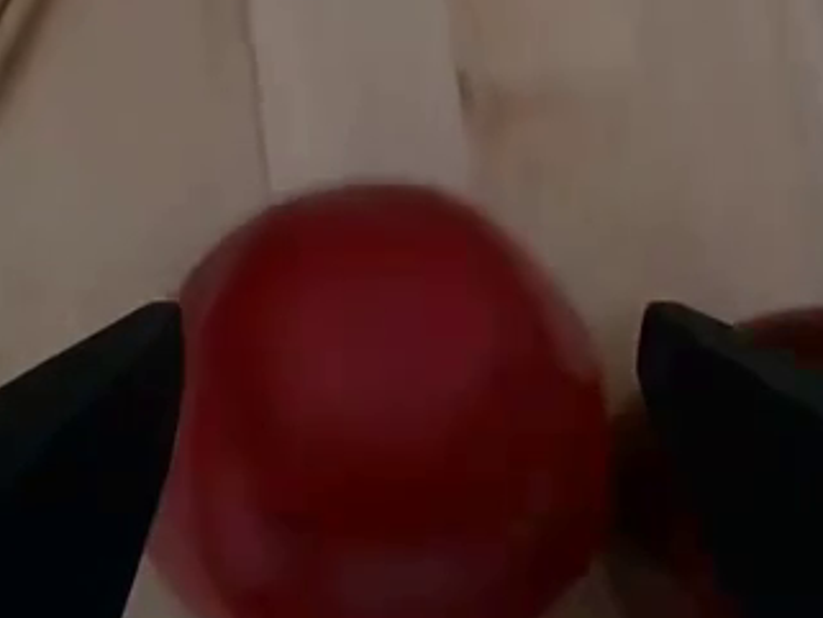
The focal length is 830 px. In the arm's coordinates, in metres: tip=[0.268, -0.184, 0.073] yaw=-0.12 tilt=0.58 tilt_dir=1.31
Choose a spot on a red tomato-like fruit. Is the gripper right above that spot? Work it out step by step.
Red tomato-like fruit: at (390, 424)
Where the gripper would land: (418, 349)
Offset right in the image: about -0.004 m
Offset up in the image: about -0.010 m
Image right, in the arm's axes = (cos(yaw), sin(yaw)) = (cos(-0.12), sin(-0.12)) = (0.993, -0.120)
Image up, in the arm's axes = (-sin(yaw), cos(yaw)) = (0.120, 0.993)
Move = offset right * image right + offset up * image up = -0.004 * (0.993, -0.120) + (-0.010) * (0.120, 0.993) = (-0.005, -0.009) m
New position = tip + move = (0.268, -0.184) + (-0.005, -0.009) = (0.263, -0.193) m
Distance to move = sqrt((-0.005)^2 + (-0.009)^2) = 0.010 m
Lined up (within 0.02 m)? 0.010 < 0.02, so yes
